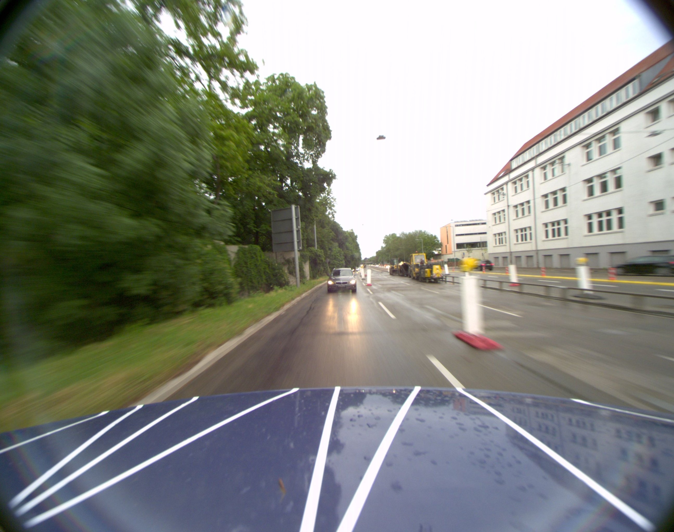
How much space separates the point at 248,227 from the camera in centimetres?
2574

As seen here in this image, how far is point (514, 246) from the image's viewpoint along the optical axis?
3747 cm

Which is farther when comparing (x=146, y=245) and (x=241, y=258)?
(x=241, y=258)

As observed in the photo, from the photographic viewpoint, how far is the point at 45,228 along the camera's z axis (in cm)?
429

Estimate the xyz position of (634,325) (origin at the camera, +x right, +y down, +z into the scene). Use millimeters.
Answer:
(7674, 1480, 6132)

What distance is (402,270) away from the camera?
3150 cm

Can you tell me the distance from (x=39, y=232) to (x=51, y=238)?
0.54 feet

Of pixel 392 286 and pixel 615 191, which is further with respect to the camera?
pixel 615 191

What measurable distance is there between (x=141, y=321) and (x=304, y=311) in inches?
187

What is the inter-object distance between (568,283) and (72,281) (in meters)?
22.8

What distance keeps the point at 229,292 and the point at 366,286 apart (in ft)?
40.1

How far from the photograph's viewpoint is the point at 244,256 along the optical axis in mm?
16161

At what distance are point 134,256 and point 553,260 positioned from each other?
1607 inches

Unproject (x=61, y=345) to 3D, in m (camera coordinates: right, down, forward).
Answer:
(-7.28, 2.02, 6.22)

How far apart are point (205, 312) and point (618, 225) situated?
35190 millimetres

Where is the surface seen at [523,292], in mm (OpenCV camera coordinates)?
(10374, 1308, 13234)

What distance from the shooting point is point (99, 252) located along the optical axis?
452cm

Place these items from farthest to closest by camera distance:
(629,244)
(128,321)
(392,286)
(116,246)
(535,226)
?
1. (535,226)
2. (629,244)
3. (392,286)
4. (128,321)
5. (116,246)

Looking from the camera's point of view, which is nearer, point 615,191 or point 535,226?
point 615,191

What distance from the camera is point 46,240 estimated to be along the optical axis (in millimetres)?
4559

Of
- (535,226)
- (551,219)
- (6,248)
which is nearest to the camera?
(6,248)

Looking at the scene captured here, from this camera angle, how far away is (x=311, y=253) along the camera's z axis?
1355 inches

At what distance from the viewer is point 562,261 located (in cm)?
2908
